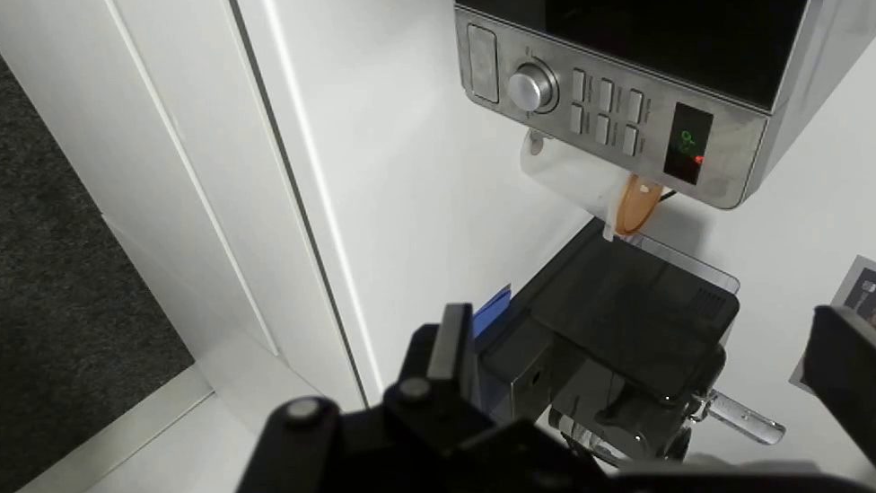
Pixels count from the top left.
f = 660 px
how far away is the button at <635, 95> from the camera in this shot
[centimeters] Tell me briefly.
Close to 40.8 centimetres.
Any idea how wide the round knob is? [centimeters] Tell me briefly.
About 3.1 centimetres, judging by the image.
Please compare the microwave and the round knob and say which is nearer to the camera. Answer in a sentence.
The microwave is closer to the camera.
